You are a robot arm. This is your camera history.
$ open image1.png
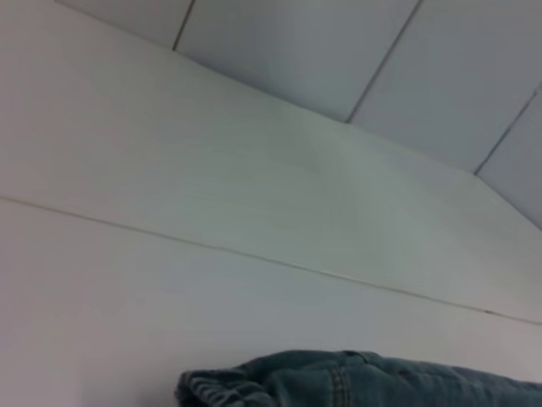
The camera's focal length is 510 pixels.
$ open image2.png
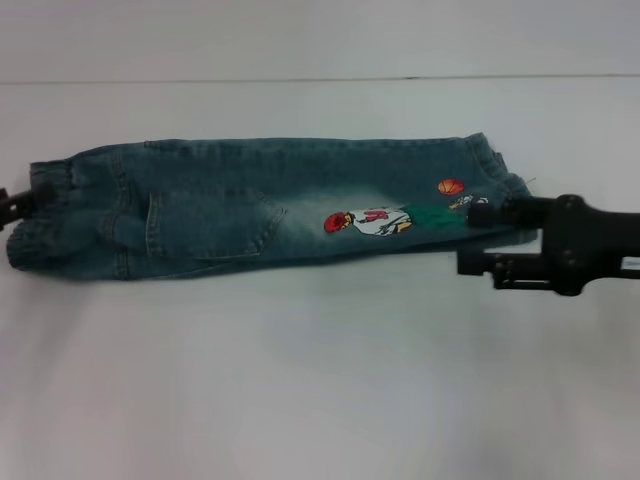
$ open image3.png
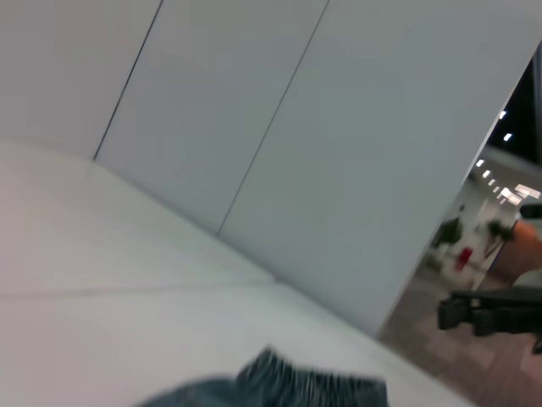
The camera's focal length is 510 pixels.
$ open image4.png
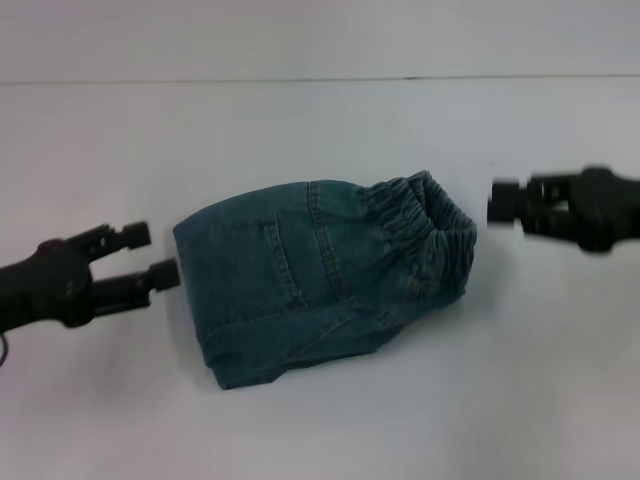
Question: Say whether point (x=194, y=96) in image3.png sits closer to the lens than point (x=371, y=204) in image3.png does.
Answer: No.

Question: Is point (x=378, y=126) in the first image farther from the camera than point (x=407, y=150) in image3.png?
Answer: Yes.

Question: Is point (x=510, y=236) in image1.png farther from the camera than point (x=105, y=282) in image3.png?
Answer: Yes.

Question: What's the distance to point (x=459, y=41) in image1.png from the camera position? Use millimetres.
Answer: 1031 mm.

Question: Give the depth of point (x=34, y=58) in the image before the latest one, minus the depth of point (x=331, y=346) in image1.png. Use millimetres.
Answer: 627 mm.

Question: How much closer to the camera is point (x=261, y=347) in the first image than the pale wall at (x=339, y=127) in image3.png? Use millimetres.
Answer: 642 mm.

